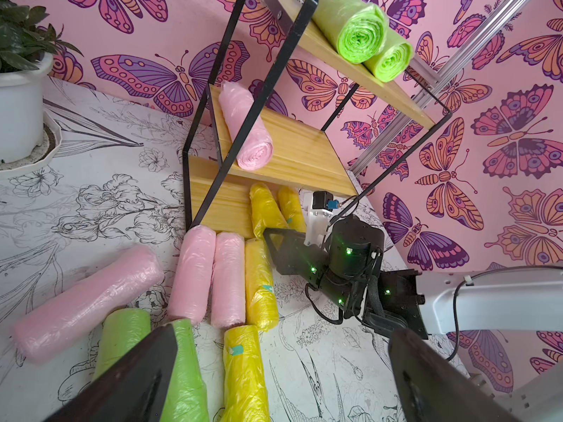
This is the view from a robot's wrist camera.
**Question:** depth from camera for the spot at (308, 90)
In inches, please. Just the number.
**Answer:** 27.6

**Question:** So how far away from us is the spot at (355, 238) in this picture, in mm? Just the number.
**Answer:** 303

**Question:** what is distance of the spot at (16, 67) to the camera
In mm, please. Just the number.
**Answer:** 268

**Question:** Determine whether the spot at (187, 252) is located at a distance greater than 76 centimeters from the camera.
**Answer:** no

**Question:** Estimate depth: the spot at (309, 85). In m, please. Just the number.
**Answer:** 0.690

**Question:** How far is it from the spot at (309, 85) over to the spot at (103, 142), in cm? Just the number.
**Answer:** 53.1

